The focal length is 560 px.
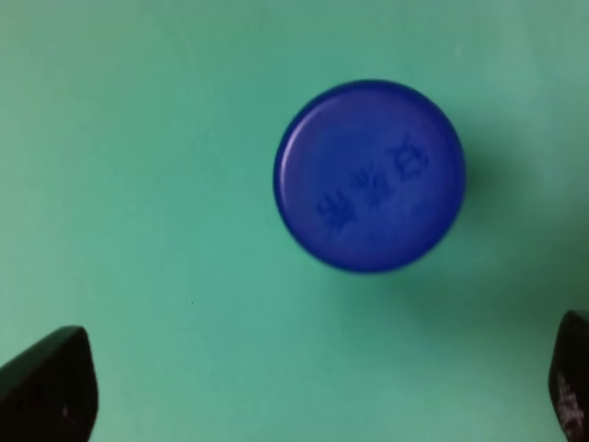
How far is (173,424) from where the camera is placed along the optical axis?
1.160 feet

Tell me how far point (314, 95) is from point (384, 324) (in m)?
0.142

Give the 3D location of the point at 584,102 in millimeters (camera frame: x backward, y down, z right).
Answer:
(-314, -64, 162)

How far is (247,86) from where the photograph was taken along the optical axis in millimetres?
318

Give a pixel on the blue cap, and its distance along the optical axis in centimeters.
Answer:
(370,175), 15.2 centimeters

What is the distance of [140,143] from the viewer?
0.325 m

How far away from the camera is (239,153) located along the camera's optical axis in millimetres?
324

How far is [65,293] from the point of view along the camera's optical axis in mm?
341

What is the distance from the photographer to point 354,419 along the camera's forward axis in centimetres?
34.9

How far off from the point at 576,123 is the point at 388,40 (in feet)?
0.378

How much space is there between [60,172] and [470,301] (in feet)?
0.830

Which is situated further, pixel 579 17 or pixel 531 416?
pixel 531 416

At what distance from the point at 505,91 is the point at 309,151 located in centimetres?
20.6

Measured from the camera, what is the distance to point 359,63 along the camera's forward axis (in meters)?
0.314

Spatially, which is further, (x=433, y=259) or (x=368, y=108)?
(x=433, y=259)

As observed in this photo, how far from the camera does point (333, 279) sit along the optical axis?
1.098ft

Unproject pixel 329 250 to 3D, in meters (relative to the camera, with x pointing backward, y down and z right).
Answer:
(-0.156, 0.009, 0.010)

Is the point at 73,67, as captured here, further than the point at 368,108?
Yes
